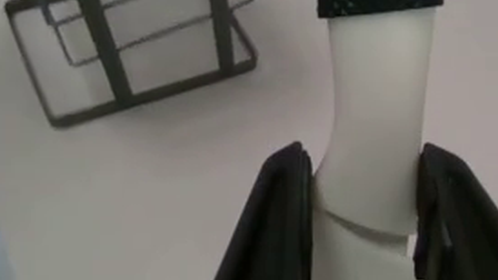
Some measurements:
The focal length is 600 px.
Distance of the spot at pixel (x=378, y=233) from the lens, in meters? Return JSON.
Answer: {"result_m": 0.117}
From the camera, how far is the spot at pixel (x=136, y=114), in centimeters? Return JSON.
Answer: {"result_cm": 40.7}
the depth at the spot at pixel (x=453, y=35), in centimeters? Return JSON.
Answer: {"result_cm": 44.7}
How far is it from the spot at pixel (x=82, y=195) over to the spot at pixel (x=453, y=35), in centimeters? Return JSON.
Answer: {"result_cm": 29.3}
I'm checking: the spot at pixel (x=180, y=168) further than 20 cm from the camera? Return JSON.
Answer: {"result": true}
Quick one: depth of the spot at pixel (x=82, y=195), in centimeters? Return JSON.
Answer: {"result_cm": 37.4}
